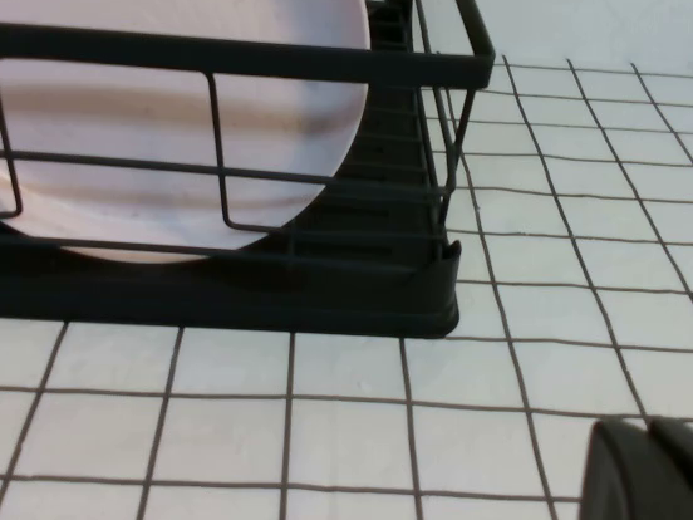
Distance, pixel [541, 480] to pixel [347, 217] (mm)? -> 158 millimetres
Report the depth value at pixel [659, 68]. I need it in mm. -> 599 millimetres
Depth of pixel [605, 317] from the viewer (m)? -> 0.384 metres
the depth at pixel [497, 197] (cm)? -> 45.2 centimetres
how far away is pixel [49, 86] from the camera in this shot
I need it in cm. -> 32.4 centimetres
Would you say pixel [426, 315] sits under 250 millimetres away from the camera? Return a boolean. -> False
